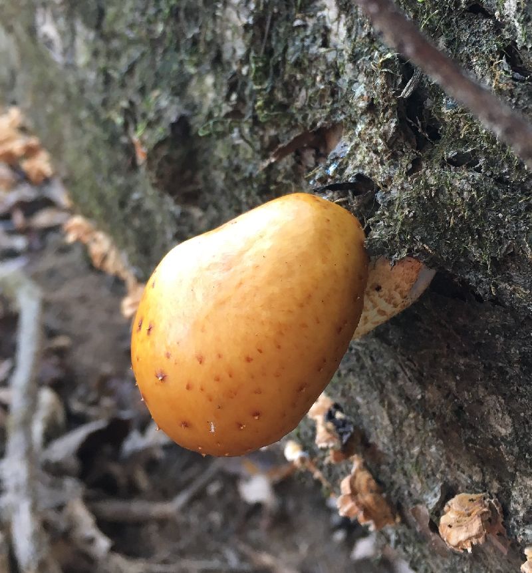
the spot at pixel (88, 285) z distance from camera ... 0.446 m
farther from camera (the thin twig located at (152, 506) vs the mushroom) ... the thin twig
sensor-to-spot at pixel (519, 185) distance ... 0.214 m
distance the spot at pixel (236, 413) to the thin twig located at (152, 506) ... 0.150 m
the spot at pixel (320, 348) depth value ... 0.217 m
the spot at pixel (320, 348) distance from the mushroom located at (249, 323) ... 0.020 m
